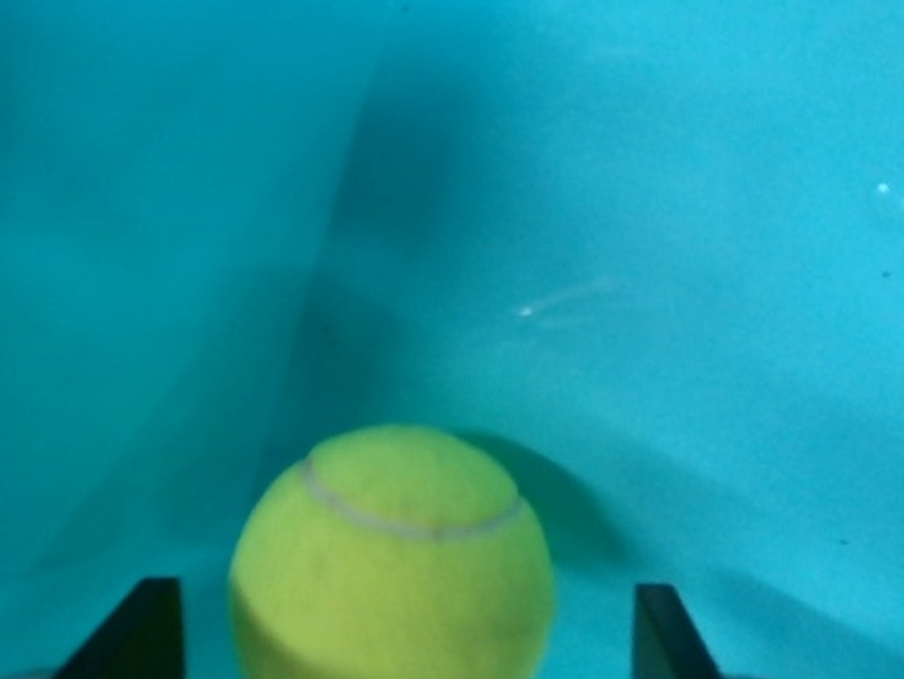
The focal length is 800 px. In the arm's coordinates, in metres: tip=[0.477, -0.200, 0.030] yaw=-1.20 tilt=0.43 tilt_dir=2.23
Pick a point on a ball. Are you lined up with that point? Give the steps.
Ball: pixel (391, 576)
Going straight down, the gripper lands at: (414, 603)
Gap right in the image ~ 0.004 m
Gap up in the image ~ 0.016 m
Image right, in the arm's axes = (cos(yaw), sin(yaw)) = (cos(-1.20), sin(-1.20)) = (0.362, -0.932)
Image up, in the arm's axes = (-sin(yaw), cos(yaw)) = (0.932, 0.362)
Move = gap right * image right + gap up * image up = 0.004 * (0.362, -0.932) + 0.016 * (0.932, 0.362) = (0.016, 0.002) m
Target = tip + move = (0.477, -0.200) + (0.016, 0.002) = (0.493, -0.198) m
Length of the move = sqrt(0.016**2 + 0.002**2) = 0.016 m
Lined up (within 0.02 m)? 0.016 < 0.02, so yes
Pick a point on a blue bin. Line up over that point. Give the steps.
Blue bin: pixel (665, 155)
Going straight down, the gripper lands at: (414, 603)
Gap right in the image ~ 0.041 m
Gap up in the image ~ 0.089 m
Image right, in the arm's axes = (cos(yaw), sin(yaw)) = (cos(-1.20), sin(-1.20)) = (0.362, -0.932)
Image up, in the arm's axes = (-sin(yaw), cos(yaw)) = (0.932, 0.362)
Move = gap right * image right + gap up * image up = 0.041 * (0.362, -0.932) + 0.089 * (0.932, 0.362) = (0.098, -0.006) m
Target = tip + move = (0.477, -0.200) + (0.098, -0.006) = (0.575, -0.206) m
Length of the move = sqrt(0.098**2 + (-0.006)**2) = 0.098 m
Lined up before moving (within 0.02 m)? 0.098 >= 0.02, so no
